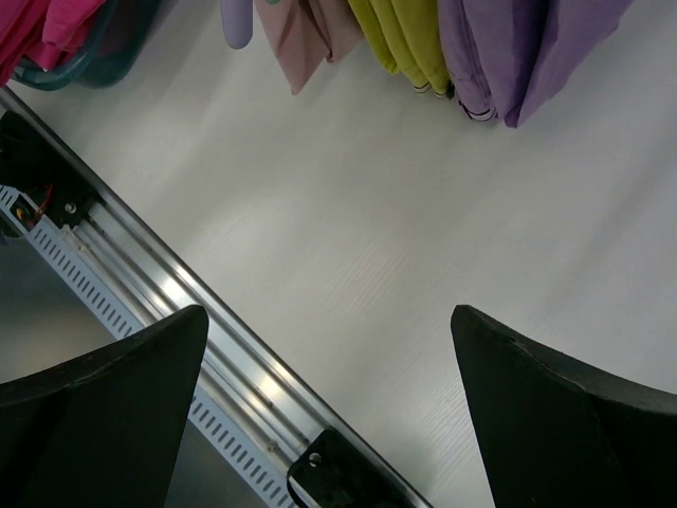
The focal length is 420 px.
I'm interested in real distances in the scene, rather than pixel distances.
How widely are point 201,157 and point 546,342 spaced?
1.431 ft

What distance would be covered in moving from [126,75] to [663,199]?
632 millimetres

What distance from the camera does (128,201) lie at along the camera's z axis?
1.734 feet

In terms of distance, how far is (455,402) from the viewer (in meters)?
0.418

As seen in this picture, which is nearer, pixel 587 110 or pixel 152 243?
pixel 587 110

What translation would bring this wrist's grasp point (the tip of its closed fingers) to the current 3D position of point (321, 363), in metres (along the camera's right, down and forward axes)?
(-0.015, 0.096, 0.306)

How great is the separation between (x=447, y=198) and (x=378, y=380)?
0.205 m

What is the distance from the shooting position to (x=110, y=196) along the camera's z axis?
1.760 feet

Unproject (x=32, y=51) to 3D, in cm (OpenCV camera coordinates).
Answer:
(-34.4, -23.1, 46.0)

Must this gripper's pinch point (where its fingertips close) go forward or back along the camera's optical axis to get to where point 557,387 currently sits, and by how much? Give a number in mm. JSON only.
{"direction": "back", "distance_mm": 69}

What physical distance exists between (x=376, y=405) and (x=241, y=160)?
1.043 feet

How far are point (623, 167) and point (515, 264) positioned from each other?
135mm

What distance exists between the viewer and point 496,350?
4.36 inches

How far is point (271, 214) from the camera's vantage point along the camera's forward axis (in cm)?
47.9

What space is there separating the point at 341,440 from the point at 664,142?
43.2cm

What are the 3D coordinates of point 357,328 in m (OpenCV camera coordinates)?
(0.020, 0.076, 0.447)

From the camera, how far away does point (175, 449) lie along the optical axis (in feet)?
0.398

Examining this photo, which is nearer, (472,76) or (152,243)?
(472,76)

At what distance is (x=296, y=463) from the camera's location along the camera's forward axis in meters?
0.447

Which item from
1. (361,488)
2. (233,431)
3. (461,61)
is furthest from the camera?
(233,431)

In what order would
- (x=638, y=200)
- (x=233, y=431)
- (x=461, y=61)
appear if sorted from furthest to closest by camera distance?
(x=233, y=431) → (x=638, y=200) → (x=461, y=61)

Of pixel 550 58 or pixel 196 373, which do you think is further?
pixel 550 58

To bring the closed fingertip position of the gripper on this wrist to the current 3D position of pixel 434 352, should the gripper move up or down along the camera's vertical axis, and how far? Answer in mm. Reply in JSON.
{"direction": "down", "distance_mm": 78}

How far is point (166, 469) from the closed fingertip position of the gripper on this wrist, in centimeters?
6.8

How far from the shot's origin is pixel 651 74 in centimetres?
39.1

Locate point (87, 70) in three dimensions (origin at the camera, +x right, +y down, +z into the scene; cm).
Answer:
(-31.1, -23.2, 50.8)

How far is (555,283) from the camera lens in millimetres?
402
